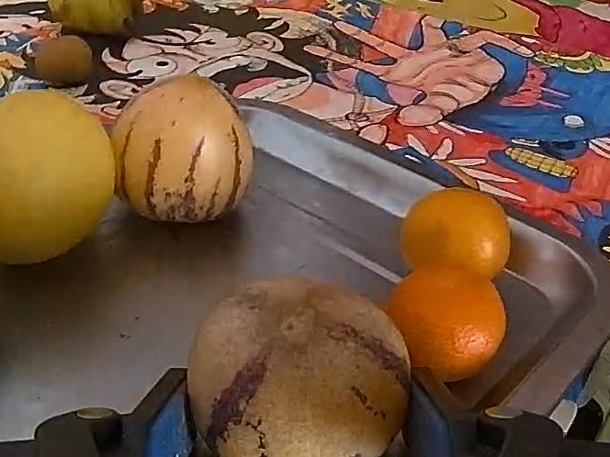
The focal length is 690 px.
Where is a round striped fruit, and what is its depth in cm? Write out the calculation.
Position in the image: (181, 139)
Opposite edges: (174, 78), (190, 222)
Span in the image = sqrt((190 - 174)^2 + (222 - 78)^2) = 145 px
Real span ≈ 4.9 cm
Distance = focal length * real span / span in the image = 690 * 4.9 / 145 = 23.3 cm
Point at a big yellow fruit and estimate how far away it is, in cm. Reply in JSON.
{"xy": [28, 169], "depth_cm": 19.0}
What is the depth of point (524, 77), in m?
0.375
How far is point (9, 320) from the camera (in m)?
0.191
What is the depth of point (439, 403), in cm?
11.2
